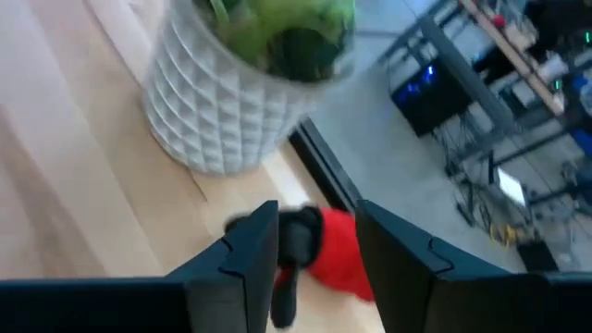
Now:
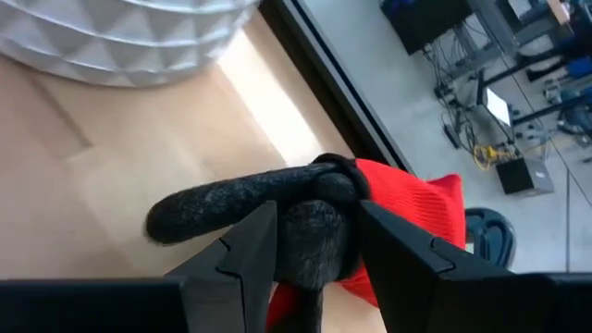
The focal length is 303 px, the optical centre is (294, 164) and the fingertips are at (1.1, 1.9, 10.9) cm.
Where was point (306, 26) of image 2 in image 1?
[315, 152]
